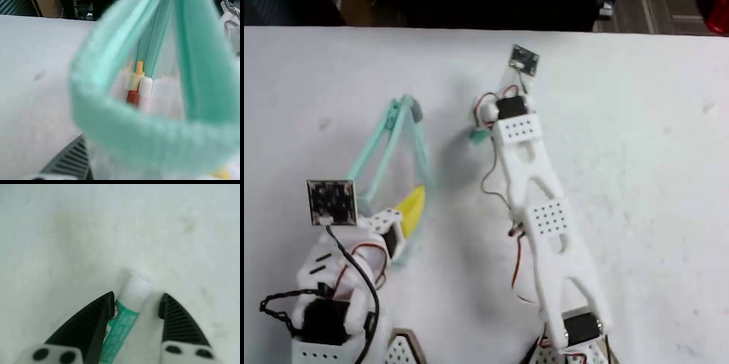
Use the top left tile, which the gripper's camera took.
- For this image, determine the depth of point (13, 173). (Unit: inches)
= 8
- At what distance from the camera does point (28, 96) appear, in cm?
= 29
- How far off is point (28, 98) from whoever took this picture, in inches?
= 11
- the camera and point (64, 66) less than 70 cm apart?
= yes
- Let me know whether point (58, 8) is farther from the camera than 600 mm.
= yes
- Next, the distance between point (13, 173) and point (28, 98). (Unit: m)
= 0.12
